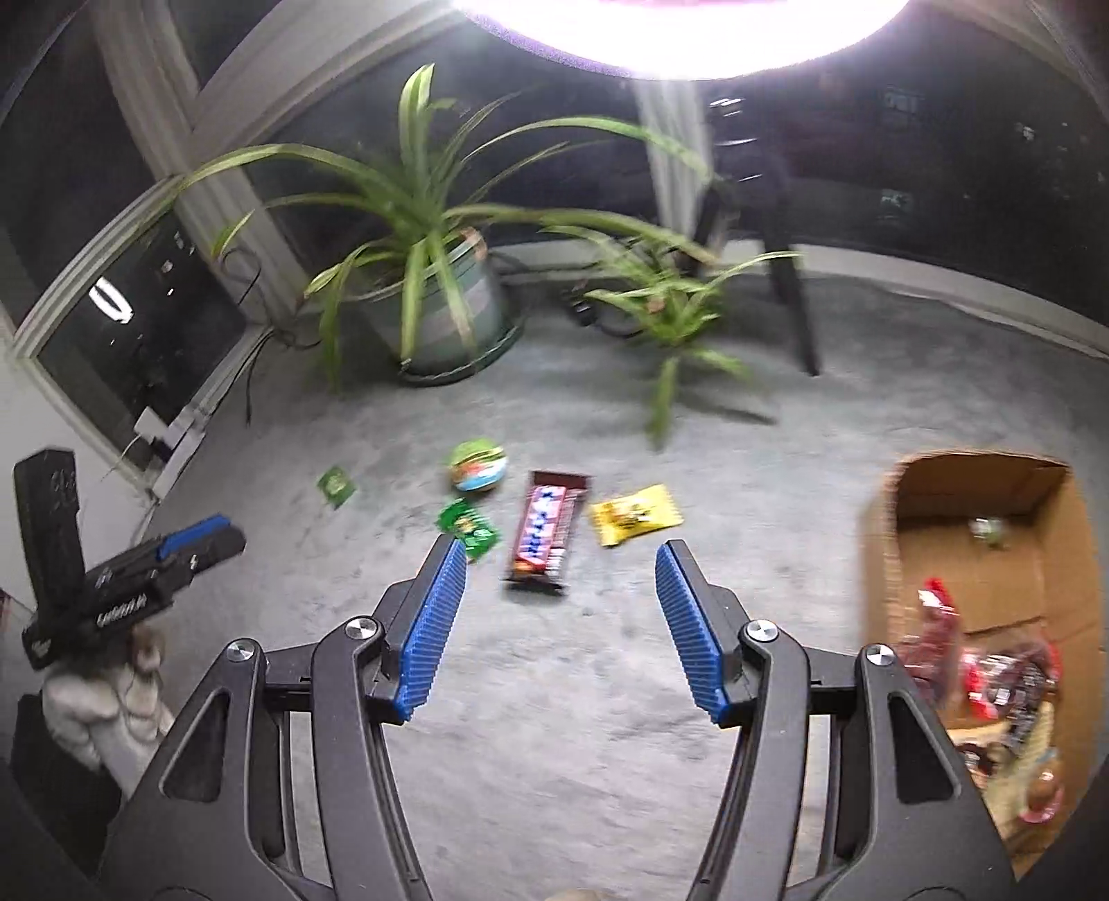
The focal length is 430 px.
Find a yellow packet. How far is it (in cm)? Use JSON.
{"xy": [635, 513], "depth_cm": 25.3}
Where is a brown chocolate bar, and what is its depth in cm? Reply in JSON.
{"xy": [545, 530], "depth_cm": 25.1}
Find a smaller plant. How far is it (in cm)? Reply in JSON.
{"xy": [665, 312], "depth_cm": 26.2}
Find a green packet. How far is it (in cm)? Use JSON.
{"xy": [468, 526], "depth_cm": 28.4}
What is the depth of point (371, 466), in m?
0.355
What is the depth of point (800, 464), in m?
0.248
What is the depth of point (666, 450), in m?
0.285
